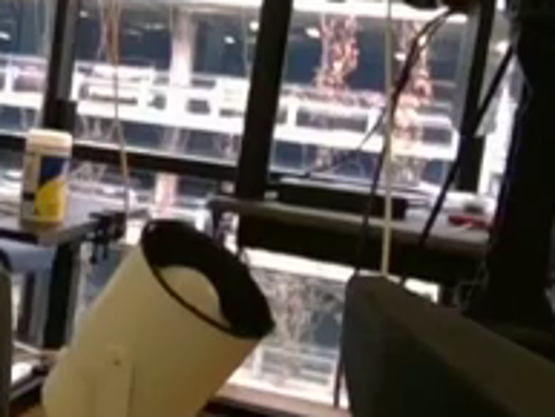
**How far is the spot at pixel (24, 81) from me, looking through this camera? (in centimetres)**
321.9

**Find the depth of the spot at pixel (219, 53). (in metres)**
3.125

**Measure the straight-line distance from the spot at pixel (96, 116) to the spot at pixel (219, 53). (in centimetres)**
48.5

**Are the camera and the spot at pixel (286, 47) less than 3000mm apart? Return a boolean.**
True

